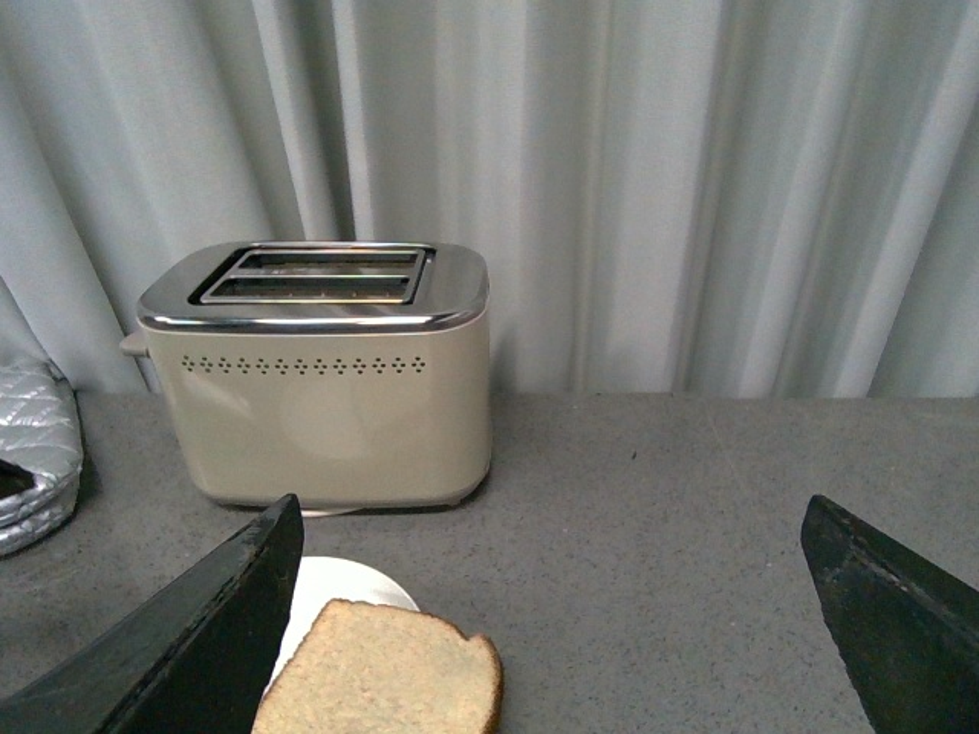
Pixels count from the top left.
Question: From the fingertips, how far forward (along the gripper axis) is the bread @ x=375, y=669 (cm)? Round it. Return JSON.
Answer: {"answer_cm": 15}

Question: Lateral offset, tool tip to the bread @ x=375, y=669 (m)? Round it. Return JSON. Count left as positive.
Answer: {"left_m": 0.08}

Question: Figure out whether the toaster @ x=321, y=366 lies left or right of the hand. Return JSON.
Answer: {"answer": "left"}

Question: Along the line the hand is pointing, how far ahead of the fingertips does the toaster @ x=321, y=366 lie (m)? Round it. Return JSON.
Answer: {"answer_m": 0.29}

